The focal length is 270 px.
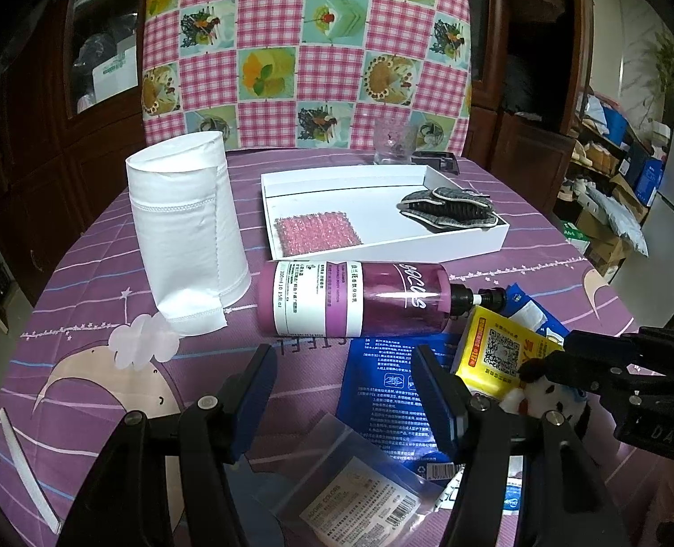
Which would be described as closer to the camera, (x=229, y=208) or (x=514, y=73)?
(x=229, y=208)

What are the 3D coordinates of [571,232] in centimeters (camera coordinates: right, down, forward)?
(97.7, -17.7, 81.6)

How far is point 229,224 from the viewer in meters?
0.197

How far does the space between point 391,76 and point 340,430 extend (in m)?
0.587

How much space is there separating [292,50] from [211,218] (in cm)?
44.4

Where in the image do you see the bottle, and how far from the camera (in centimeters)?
(349, 297), 17.3 centimeters

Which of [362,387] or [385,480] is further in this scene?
[362,387]

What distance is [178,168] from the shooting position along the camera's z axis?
13.4 cm

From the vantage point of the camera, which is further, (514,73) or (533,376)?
(514,73)

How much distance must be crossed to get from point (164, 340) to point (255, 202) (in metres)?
0.241

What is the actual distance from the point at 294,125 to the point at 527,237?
0.497 m

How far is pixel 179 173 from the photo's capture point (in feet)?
0.443

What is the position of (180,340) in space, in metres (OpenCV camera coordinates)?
(-0.130, 0.055, 0.195)

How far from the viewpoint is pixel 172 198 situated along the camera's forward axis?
0.465 feet

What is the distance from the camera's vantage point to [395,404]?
6.25 inches

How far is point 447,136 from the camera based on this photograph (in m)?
0.568

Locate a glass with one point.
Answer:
(393, 141)

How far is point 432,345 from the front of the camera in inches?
7.72

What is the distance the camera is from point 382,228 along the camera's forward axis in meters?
0.320

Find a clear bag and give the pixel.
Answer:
(359,496)

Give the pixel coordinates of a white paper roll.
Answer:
[185, 233]
